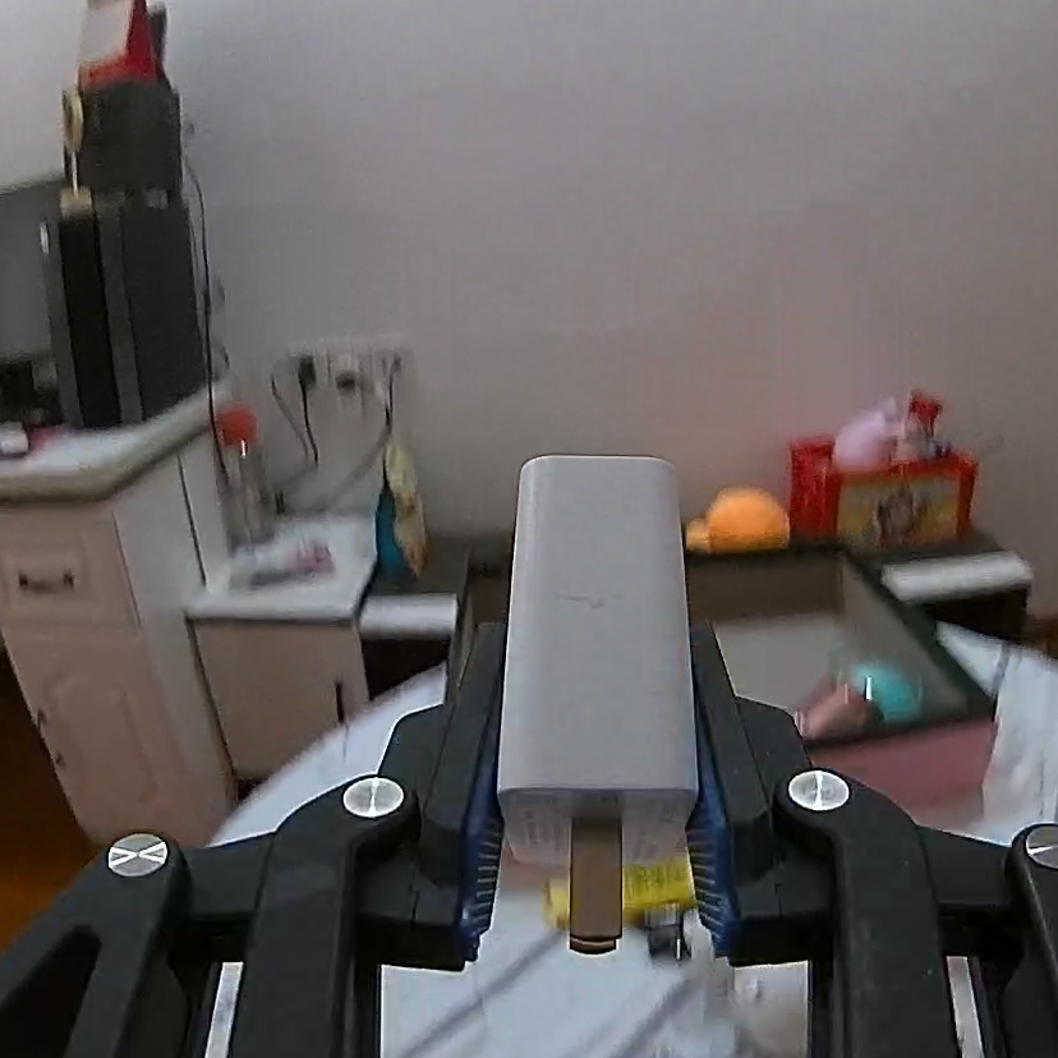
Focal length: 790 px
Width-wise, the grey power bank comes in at 22 millimeters.
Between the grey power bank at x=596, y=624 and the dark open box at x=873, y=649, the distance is 446 millimeters.
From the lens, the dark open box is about 482 millimeters away.
